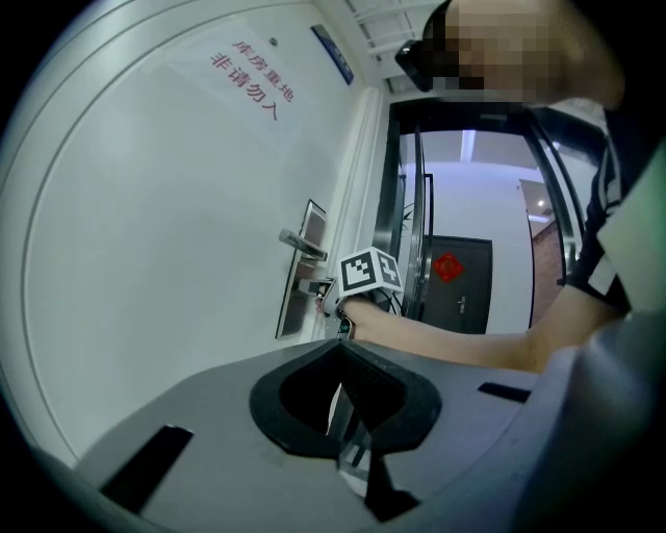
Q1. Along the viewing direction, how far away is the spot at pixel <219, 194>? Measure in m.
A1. 0.193

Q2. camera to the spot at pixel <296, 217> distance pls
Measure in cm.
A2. 33.3

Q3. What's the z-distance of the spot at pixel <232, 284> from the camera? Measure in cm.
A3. 23.0

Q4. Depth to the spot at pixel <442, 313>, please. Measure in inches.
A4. 99.9

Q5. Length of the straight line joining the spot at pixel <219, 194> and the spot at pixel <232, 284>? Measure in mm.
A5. 144

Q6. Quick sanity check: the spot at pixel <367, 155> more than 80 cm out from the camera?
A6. No

